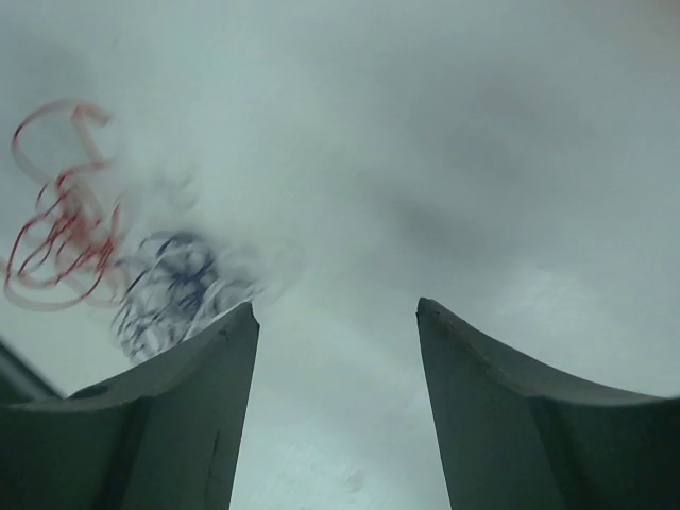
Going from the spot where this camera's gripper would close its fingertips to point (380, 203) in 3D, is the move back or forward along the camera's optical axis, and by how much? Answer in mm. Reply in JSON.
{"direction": "forward", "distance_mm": 99}

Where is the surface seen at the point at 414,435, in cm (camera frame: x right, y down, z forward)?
(4.6, 11.0, 26.1)

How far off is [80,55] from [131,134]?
70 millimetres

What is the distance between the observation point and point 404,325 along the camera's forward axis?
0.25 m

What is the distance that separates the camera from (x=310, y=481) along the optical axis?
0.29 meters

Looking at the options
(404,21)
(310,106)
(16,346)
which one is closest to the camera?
(404,21)

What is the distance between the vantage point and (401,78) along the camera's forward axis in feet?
0.77

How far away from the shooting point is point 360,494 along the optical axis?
0.908ft

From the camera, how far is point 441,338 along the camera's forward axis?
0.381 feet

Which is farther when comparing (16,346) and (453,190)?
(16,346)

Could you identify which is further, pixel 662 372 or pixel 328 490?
pixel 328 490

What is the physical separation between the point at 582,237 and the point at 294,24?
0.21m

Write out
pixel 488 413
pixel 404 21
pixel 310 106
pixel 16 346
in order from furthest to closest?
1. pixel 16 346
2. pixel 310 106
3. pixel 404 21
4. pixel 488 413

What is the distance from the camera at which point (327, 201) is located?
258 millimetres

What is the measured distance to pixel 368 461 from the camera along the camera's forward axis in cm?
27.2

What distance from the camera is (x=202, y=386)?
8.9 cm

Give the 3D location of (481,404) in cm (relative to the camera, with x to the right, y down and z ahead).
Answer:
(2.9, 2.9, 8.5)

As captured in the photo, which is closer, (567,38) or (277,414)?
(567,38)

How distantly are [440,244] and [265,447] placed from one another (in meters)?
0.19

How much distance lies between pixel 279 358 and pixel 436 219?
0.14 metres

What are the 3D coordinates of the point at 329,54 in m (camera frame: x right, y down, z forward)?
(-0.007, -0.123, 0.246)

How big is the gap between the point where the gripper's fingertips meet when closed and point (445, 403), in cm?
5.2

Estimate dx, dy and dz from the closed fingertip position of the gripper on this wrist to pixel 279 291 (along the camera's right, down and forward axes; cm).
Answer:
(-3.9, 0.3, 12.6)

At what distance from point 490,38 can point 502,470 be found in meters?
0.22

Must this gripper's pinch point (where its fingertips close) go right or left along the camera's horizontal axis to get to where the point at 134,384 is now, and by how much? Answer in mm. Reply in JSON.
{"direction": "left", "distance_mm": 38}

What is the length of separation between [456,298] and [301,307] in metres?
0.10

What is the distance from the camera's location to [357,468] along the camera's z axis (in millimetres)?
275
